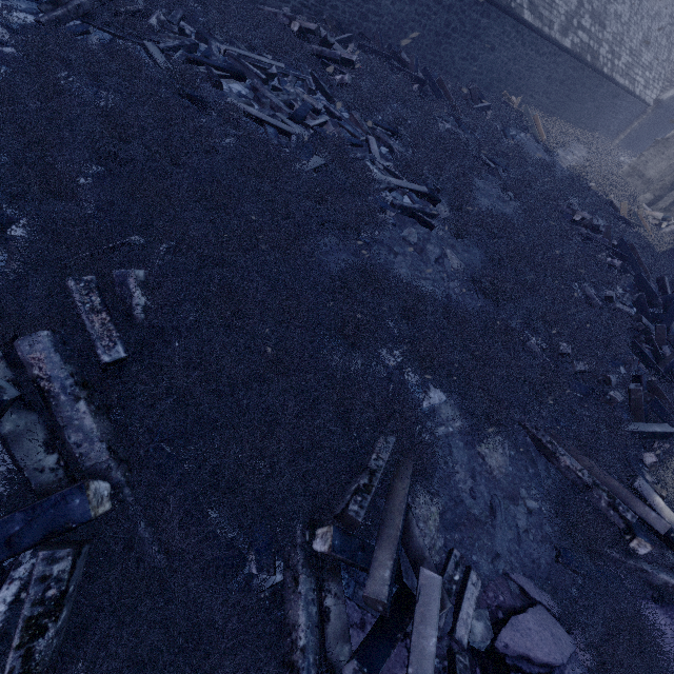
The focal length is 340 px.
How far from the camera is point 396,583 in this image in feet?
9.78

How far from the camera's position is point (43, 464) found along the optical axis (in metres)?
2.32

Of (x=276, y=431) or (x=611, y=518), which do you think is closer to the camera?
(x=276, y=431)

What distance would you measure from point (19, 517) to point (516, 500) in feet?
15.2

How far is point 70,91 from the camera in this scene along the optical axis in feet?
14.3

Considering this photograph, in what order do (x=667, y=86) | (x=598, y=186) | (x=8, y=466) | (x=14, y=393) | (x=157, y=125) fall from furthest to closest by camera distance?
(x=667, y=86) > (x=598, y=186) > (x=157, y=125) > (x=8, y=466) > (x=14, y=393)

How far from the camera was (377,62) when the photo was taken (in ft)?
34.0

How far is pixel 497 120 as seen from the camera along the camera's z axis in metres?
13.4

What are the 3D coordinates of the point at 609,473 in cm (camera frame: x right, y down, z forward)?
(384, 192, 475)

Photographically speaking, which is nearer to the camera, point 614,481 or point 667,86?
point 614,481

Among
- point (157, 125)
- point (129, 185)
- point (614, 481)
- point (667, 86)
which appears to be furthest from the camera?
point (667, 86)

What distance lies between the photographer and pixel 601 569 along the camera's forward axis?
3785 mm

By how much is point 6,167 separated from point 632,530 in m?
8.21

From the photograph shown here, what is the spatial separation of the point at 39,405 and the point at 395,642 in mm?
3072

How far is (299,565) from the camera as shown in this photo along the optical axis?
2.62 m

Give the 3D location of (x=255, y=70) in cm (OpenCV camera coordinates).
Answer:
(-177, -580, 732)

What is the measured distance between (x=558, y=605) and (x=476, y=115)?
542 inches

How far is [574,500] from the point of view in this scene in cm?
435

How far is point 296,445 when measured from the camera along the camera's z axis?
301 cm

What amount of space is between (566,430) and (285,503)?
4430mm

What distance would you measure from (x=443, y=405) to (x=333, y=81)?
8.44m

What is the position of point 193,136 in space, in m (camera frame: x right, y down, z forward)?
(-2.21, -3.09, 5.18)

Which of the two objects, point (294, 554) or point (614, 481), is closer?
point (294, 554)
